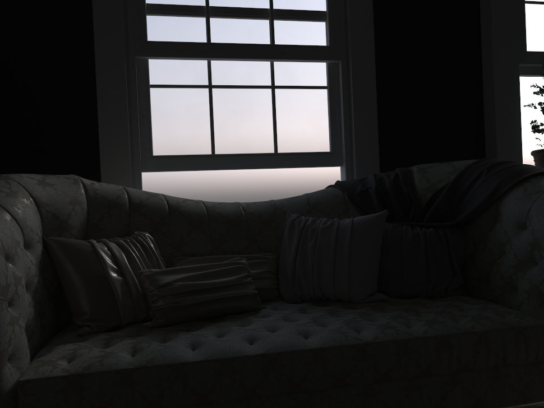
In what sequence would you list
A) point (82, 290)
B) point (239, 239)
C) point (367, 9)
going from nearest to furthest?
point (82, 290)
point (239, 239)
point (367, 9)

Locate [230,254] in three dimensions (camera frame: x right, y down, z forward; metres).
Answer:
(-0.22, 0.27, 2.63)

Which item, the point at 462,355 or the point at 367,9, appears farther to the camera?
the point at 367,9

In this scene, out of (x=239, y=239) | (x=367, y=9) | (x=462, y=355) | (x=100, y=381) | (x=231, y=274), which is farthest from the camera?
(x=367, y=9)

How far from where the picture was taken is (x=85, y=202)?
7.91 feet

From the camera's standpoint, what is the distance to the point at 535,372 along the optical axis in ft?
6.39

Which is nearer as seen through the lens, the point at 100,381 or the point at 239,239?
the point at 100,381

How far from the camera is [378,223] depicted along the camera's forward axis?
2475 mm

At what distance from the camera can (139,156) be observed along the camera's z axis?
3.12 meters

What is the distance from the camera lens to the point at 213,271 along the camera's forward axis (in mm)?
2220

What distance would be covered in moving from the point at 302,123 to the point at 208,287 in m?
1.67

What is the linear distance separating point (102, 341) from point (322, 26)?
99.4 inches

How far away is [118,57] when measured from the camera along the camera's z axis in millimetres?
3071

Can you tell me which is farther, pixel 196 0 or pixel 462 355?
pixel 196 0

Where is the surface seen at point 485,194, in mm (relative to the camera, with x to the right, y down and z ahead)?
(1053, -48, 2453)

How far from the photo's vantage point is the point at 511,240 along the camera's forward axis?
227 cm

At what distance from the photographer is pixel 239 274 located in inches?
90.2

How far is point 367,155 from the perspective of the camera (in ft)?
11.3

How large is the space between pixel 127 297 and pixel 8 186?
68 centimetres

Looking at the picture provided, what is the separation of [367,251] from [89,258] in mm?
1277

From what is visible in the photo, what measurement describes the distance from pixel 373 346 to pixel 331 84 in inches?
84.0

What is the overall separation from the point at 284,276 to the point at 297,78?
5.02ft

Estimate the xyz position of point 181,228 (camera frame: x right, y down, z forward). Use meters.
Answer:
(-0.47, 0.13, 2.60)
